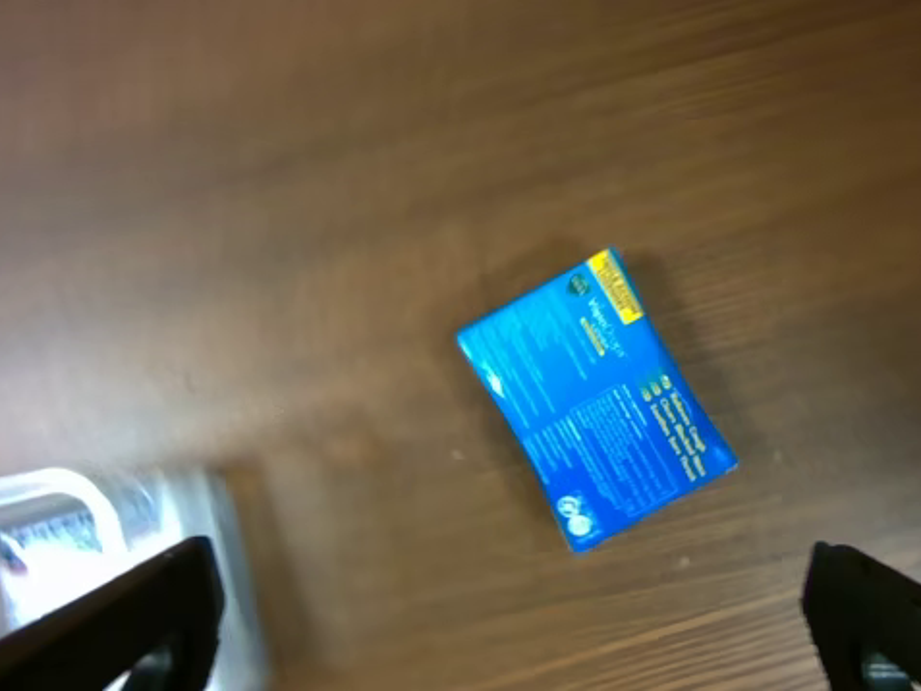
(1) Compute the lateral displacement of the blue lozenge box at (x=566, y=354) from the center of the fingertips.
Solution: Right: 15 millimeters
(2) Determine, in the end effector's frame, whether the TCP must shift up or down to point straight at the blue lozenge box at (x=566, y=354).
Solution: Down
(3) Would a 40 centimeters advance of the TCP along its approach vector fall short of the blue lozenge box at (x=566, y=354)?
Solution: No
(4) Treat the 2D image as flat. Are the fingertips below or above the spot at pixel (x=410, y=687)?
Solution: Above
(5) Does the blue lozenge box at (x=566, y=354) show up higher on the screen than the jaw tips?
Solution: Yes
